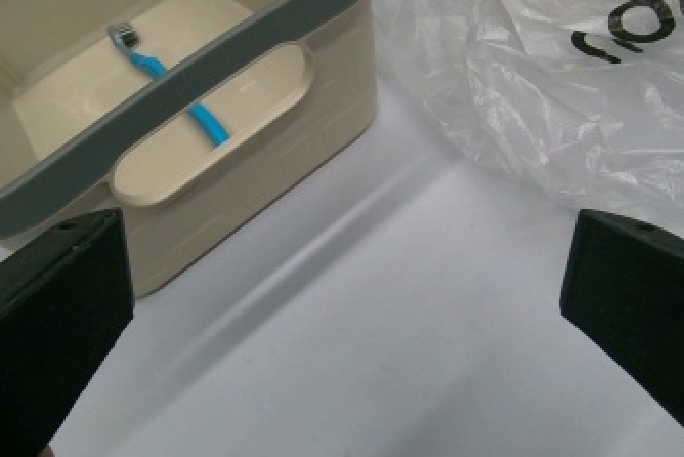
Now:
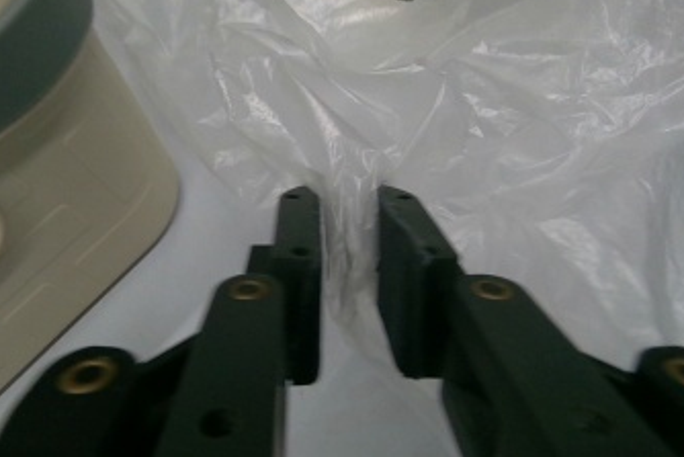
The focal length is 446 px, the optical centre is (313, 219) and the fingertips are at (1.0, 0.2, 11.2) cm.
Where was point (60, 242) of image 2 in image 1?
[325, 105]
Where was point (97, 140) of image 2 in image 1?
[362, 42]
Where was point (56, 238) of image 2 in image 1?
[325, 101]
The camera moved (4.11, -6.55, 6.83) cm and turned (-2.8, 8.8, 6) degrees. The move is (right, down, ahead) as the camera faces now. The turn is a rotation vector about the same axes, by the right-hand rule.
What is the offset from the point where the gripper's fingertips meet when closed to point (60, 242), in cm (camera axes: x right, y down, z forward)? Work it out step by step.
Match in image 1: (325, 105)
Lens distortion: small
With the camera's turn undone = (325, 105) rotated by (2.8, -8.8, -6) degrees = (242, 83)
Shift in x = 242 - 60 = 182 px
Pixels from centre = 242 - 313 = -71 px
Depth = (focal length × move right - pixels from centre × move ahead) / shift = (446 × 4.11 - (-71) × 6.83) / 182 = (1833.06 - (-484.93)) / 182 = 2317.99 / 182 = 12.7 cm
Right of the camera = (x - centre x) × depth / focal length = (60 - 313) × 12.7 / 446 = -7.2 cm
Down from the camera = (y - centre y) × depth / focal length = (242 - 219) × 12.7 / 446 = 0.7 cm
Offset = (right, down, depth) - fingertips = (-7.2, 0.7, 12.7) - (1.0, 0.2, 11.2) = (-8.2, 0.5, 1.5) cm
Between the fingers? no
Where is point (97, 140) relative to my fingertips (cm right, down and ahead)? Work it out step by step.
Match in image 1: (362, 42)
Lens distortion: small
With the camera's turn undone = (362, 42) rotated by (2.8, -8.8, -6) degrees = (273, 16)
Shift in x = 273 - 97 = 176 px
Pixels from centre = 273 - 313 = -40 px
Depth = (focal length × move right - pixels from centre × move ahead) / shift = (446 × 4.11 - (-40) × 6.83) / 176 = (1833.06 - (-273.2)) / 176 = 2106.26 / 176 = 12.0 cm
Right of the camera = (x - centre x) × depth / focal length = (97 - 313) × 12.0 / 446 = -5.8 cm
Down from the camera = (y - centre y) × depth / focal length = (140 - 219) × 12.0 / 446 = -2.1 cm
Offset = (right, down, depth) - fingertips = (-5.8, -2.1, 12.0) - (1.0, 0.2, 11.2) = (-6.8, -2.3, 0.8) cm
Between the fingers? no
